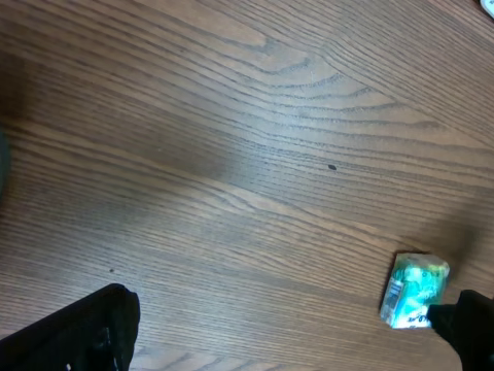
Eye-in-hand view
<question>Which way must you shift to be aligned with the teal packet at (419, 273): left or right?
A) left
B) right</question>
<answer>B) right</answer>
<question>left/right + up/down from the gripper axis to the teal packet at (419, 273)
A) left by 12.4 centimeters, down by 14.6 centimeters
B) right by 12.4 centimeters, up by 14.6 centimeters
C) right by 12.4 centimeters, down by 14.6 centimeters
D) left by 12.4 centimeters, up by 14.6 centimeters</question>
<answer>C) right by 12.4 centimeters, down by 14.6 centimeters</answer>
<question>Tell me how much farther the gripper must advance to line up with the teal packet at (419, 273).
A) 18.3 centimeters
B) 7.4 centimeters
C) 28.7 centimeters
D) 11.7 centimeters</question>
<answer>A) 18.3 centimeters</answer>
